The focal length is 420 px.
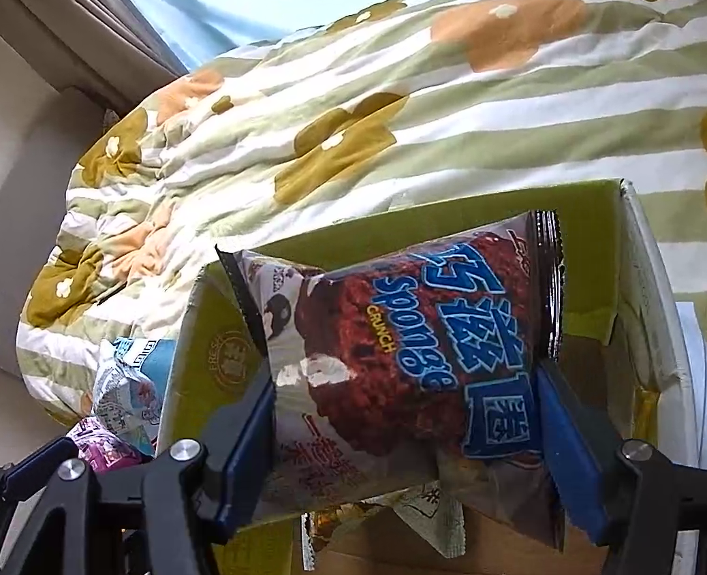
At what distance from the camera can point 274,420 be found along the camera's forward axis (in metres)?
0.099

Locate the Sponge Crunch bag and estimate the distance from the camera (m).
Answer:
[405,340], 0.100 m

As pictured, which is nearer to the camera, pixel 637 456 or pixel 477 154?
pixel 637 456

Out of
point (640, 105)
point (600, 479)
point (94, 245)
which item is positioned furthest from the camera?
point (94, 245)

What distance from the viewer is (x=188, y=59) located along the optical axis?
53.13 inches

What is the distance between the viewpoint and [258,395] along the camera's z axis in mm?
98

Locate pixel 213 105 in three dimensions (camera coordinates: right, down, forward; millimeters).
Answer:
(-383, -469, 992)

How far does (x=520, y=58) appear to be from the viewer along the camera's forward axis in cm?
57.6

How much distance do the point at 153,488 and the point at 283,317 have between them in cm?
5.6

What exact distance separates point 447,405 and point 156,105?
1.327 meters

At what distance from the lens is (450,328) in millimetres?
101

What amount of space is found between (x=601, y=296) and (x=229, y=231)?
0.707m

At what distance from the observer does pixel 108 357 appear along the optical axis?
0.380m

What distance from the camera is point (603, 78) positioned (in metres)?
0.486

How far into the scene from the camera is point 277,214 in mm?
719

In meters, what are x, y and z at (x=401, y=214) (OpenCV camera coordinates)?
(0.021, -0.033, 0.186)

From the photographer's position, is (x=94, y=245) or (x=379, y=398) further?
(x=94, y=245)

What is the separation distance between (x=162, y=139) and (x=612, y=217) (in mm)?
1221
